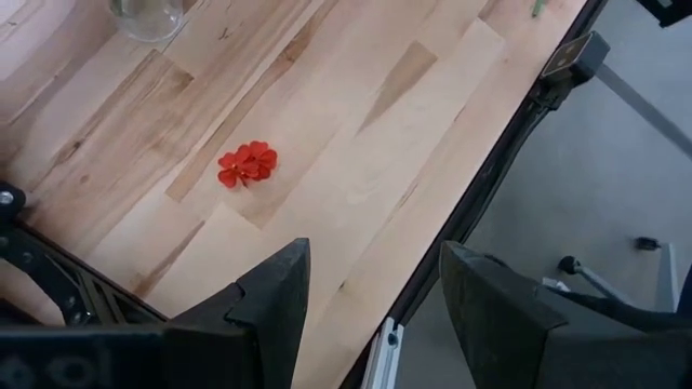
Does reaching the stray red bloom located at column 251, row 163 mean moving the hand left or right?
Looks like left.

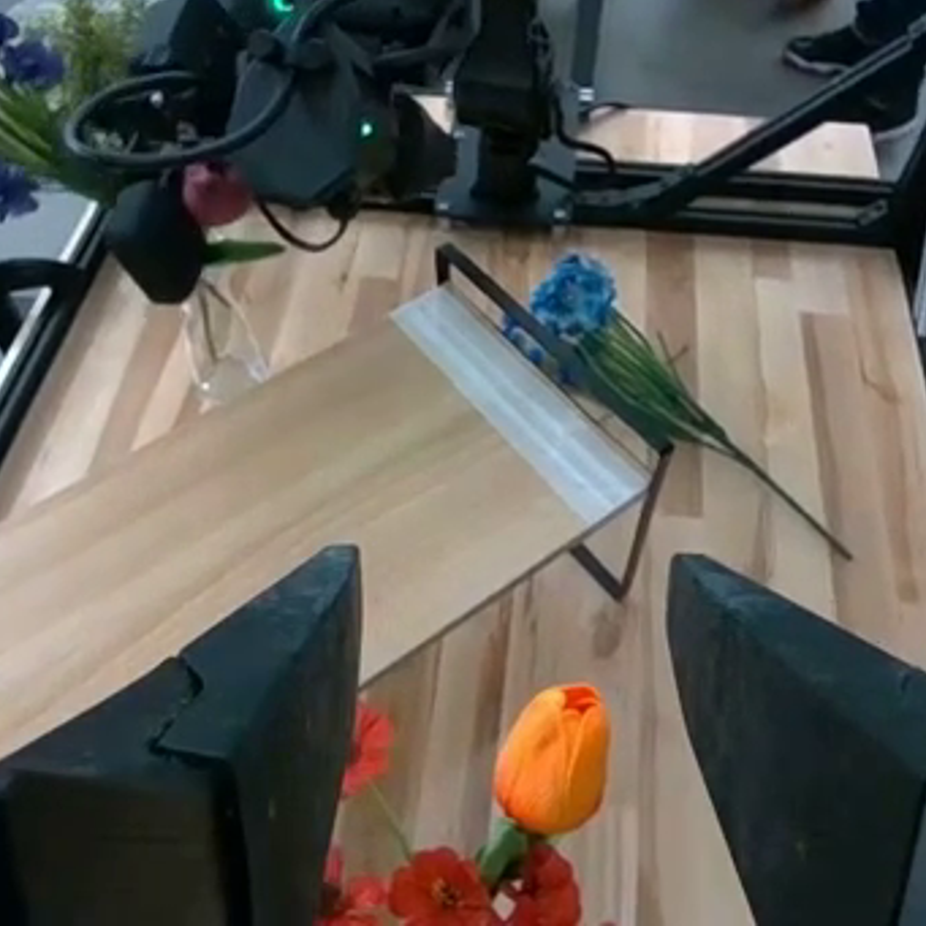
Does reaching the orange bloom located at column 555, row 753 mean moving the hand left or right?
Looks like right.

